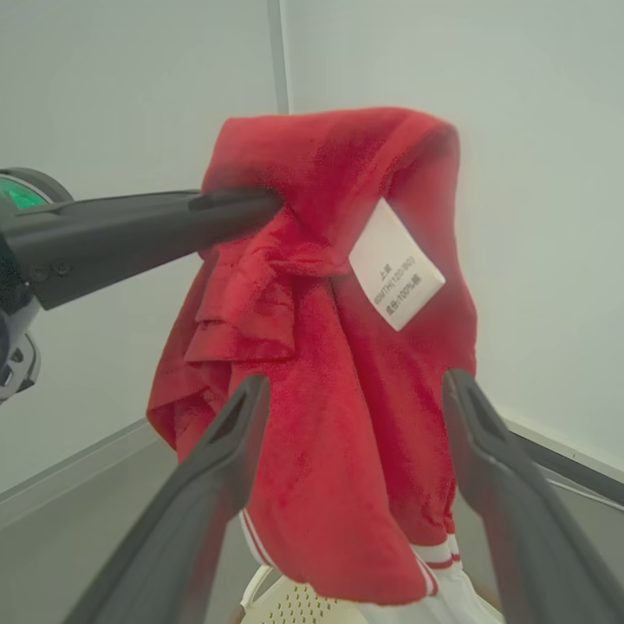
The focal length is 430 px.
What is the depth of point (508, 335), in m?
0.749
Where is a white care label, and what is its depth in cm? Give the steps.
Position in the image: (402, 280)
Edge pixels: (363, 231), (421, 308)
Apparent span = √((421 − 363)² + (308 − 231)²) = 96 px
Real span ≈ 2.9 cm
Distance from the camera = focal length × real span ÷ apparent span = 430 × 2.9 ÷ 96 = 13.0 cm
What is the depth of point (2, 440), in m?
0.600
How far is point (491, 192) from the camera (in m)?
0.672
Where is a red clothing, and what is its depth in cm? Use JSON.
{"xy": [352, 497], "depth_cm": 12.2}
